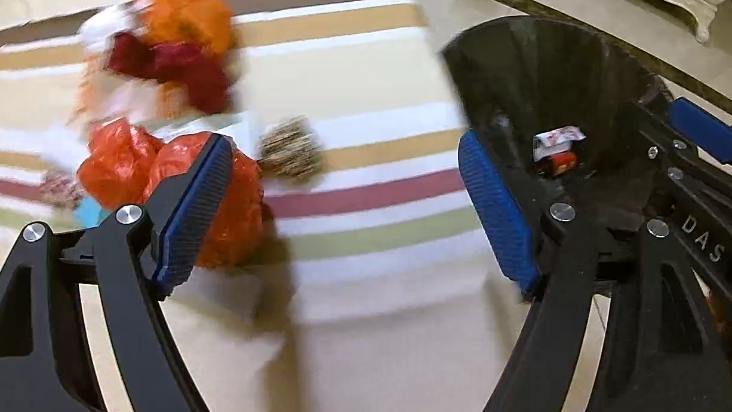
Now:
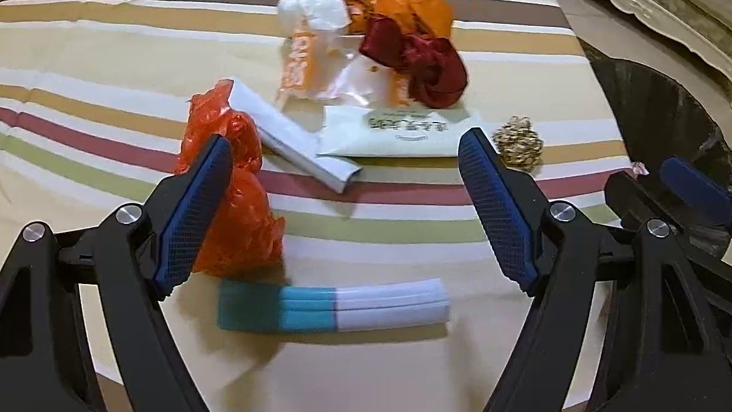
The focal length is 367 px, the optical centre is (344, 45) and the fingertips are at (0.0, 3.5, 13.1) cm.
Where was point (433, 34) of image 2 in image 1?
[198, 37]
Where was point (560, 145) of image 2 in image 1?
[354, 146]
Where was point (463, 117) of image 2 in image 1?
[230, 123]
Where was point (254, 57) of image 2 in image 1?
[71, 85]
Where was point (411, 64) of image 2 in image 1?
[159, 74]
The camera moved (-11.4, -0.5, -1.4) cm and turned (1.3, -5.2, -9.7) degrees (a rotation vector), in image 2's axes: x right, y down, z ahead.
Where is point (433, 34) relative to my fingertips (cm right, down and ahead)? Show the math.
Match in image 1: (198, 37)
Lens distortion: small
Corrected for the turn = (198, 37) rotated by (-1.3, 5.2, 9.7) degrees = (238, 24)
Parallax in x = 238 - 433 = -195 px
Pixels from centre = 238 - 344 = -106 px
Depth = (focal length * move right - pixels from centre * move ahead) / parallax = (367 * (-11.4) - (-106) * (-1.4)) / (-195) = (-4183.8 - 148.4) / (-195) = -4332.2 / (-195) = 22.2 cm
Right of the camera = (x - centre x) * depth / focal length = (433 - 344) * 22.2 / 367 = 5.4 cm
Down from the camera = (y - centre y) * depth / focal length = (34 - 45) * 22.2 / 367 = -0.7 cm
From the fingertips = (right, down, depth) - fingertips = (5.4, -0.7, 22.2) - (0.0, 3.5, 13.1) = (5.4, -4.2, 9.1) cm
Between the fingers? no
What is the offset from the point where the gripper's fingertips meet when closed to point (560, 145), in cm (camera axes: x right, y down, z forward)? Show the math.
Match in image 1: (354, 146)
Lens distortion: too large to triangulate
Depth ≈ 18.4 cm
Right of the camera ≈ 12.8 cm
Down from the camera ≈ 5.9 cm
From the fingertips = (right, down, depth) - fingertips = (12.8, 5.9, 18.4) - (0.0, 3.5, 13.1) = (12.8, 2.4, 5.3) cm
Between the fingers? no
